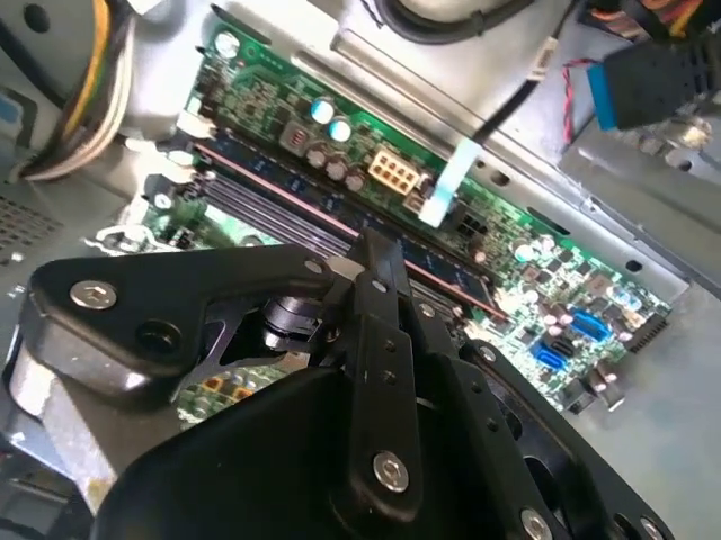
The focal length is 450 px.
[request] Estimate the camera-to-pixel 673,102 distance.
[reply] Its depth is about 4.9 inches.
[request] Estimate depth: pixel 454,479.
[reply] 2.9 inches, roughly.
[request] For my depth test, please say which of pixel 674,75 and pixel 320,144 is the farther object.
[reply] I'd go with pixel 320,144.
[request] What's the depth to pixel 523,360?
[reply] Roughly 9.2 inches.
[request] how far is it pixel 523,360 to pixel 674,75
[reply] They're about 6.0 inches apart.
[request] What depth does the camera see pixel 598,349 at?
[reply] 9.0 inches, roughly.
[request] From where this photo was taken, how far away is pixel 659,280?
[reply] Depth: 8.6 inches.
